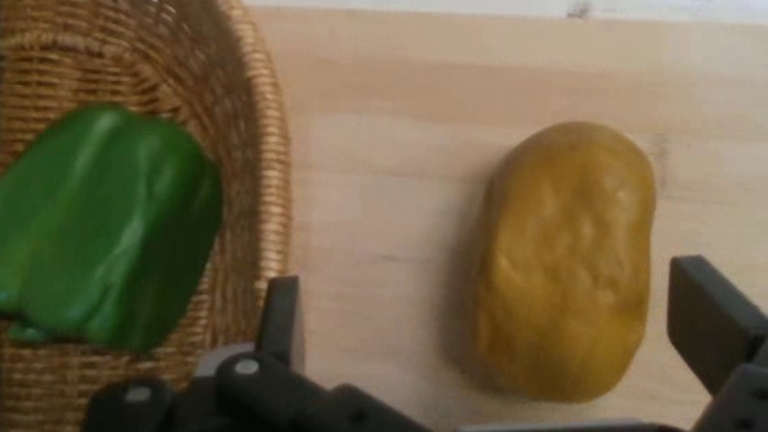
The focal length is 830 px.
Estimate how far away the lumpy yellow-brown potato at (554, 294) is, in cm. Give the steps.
Actual size ~ 9.4 cm
Endpoints: (549, 401), (563, 123)
Size in the image = sqrt((563 - 549)**2 + (401 - 123)**2) = 278 px
Distance = focal length * actual size / size in the image = 830 * 9.4 / 278 = 28.1 cm
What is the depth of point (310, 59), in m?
0.357
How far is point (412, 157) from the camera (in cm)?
34.0
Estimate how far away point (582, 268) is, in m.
0.261
